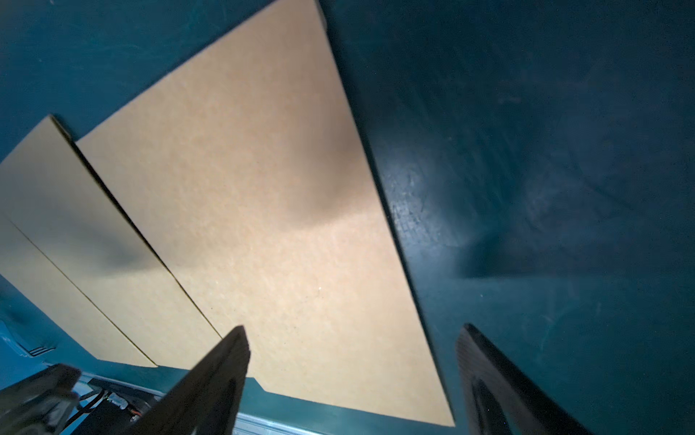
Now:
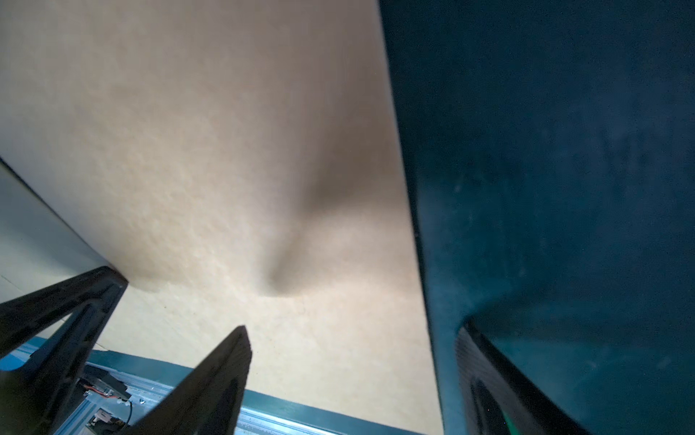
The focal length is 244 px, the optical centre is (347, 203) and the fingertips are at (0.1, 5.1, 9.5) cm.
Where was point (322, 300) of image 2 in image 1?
[331, 282]
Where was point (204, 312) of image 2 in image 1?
[242, 307]
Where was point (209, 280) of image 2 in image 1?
[247, 274]
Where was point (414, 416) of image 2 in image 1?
[422, 400]
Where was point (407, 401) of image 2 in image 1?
[413, 381]
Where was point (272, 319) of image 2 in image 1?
[295, 305]
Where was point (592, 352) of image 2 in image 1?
[542, 305]
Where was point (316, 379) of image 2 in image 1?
[334, 367]
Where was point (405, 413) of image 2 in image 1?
[414, 397]
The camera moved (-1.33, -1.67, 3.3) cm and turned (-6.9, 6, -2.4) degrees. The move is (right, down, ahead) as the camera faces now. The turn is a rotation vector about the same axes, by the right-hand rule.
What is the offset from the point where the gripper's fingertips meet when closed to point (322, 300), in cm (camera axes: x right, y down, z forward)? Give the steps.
Match in image 1: (331, 282)
Lens distortion: small
Without the rotation = (331, 282) rotated by (6.9, -6, 2.4) degrees = (303, 250)
Parallax in y = 250 − 300 = -50 px
Pixels from centre = 250 − 203 = 47 px
Depth = (focal length × move down − pixels from centre × move ahead) / parallax = (244 × (-1.67) − 47 × 3.3) / (-50) = (-407.48 − 155.1) / (-50) = -562.58 / (-50) = 11.3 cm
Right of the camera ≈ -1.2 cm
Down from the camera ≈ 4.2 cm
From the fingertips = (right, down, depth) − fingertips = (-1.2, 4.2, 11.3) − (0.1, 5.1, 9.5) = (-1.3, -0.9, 1.8) cm
Between the fingers? no
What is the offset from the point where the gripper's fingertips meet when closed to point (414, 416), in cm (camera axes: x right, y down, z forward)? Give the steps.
Match in image 1: (422, 400)
Lens distortion: small
Without the rotation = (422, 400) rotated by (6.9, -6, 2.4) degrees = (383, 354)
Parallax in y = 354 − 416 = -62 px
Pixels from centre = 354 − 203 = 151 px
Depth = (focal length × move down − pixels from centre × move ahead) / parallax = (244 × (-1.67) − 151 × 3.3) / (-62) = (-407.48 − 498.3) / (-62) = -905.78 / (-62) = 14.6 cm
Right of the camera ≈ 4.0 cm
Down from the camera ≈ 11.9 cm
From the fingertips = (right, down, depth) − fingertips = (4.0, 11.9, 14.6) − (0.1, 5.1, 9.5) = (3.9, 6.8, 5.1) cm
Between the fingers? no
